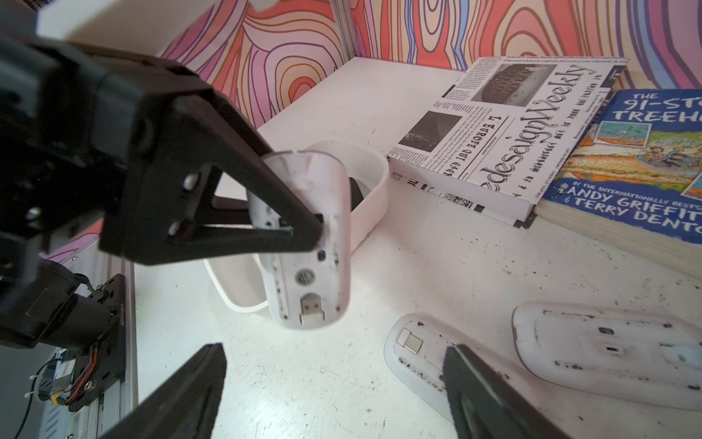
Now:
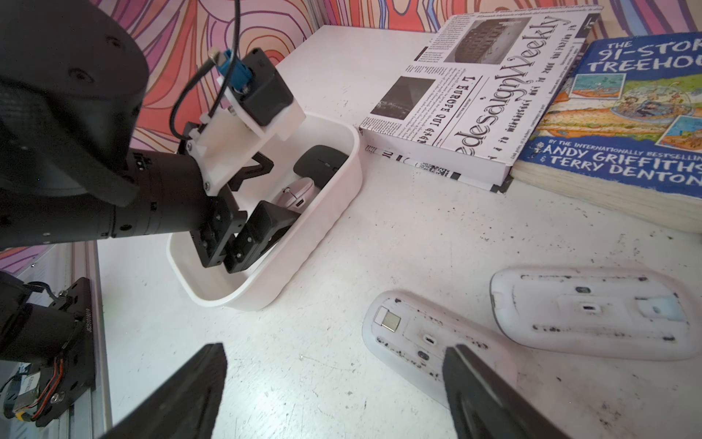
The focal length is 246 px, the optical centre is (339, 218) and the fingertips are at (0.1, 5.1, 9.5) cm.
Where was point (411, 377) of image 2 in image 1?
[431, 400]
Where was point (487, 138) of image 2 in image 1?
[512, 176]
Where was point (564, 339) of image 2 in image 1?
[586, 377]
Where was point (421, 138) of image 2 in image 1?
[447, 171]
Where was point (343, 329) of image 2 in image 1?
[365, 346]
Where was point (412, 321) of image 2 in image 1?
[435, 345]
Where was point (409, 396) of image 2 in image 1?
[428, 420]
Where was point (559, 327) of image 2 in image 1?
[581, 366]
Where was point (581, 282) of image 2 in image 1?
[605, 323]
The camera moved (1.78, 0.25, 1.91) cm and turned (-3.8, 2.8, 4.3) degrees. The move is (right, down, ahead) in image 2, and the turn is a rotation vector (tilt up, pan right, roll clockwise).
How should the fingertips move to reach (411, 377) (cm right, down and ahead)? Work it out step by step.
Same point in image 1: (431, 400)
Lens distortion: small
Without the rotation = (431, 400) rotated by (3.8, -2.8, -4.3) degrees = (426, 367)
Parallax in x = 426 - 411 = 15 px
Pixels from centre = 426 - 339 = 87 px
Depth = (focal length · move right - pixels from centre · move ahead) / parallax = (246 · 1.78 - 87 · 1.91) / 15 = (437.88 - 166.17) / 15 = 271.71 / 15 = 18.1 cm
Right of the camera ≈ 5.3 cm
Down from the camera ≈ 10.9 cm
From the fingertips = (right, down, depth) - fingertips = (5.3, 10.9, 18.1) - (0.1, 5.1, 9.5) = (5.2, 5.8, 8.6) cm
Between the fingers? no
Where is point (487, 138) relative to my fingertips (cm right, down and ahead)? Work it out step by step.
Same point in image 1: (512, 176)
Lens distortion: small, but non-square pixels can throw off triangulation
Depth by eye ≈ 24.8 cm
Right of the camera ≈ 15.0 cm
Down from the camera ≈ -7.5 cm
From the fingertips = (right, down, depth) - fingertips = (15.0, -7.5, 24.8) - (0.1, 5.1, 9.5) = (14.9, -12.6, 15.3) cm
Between the fingers? no
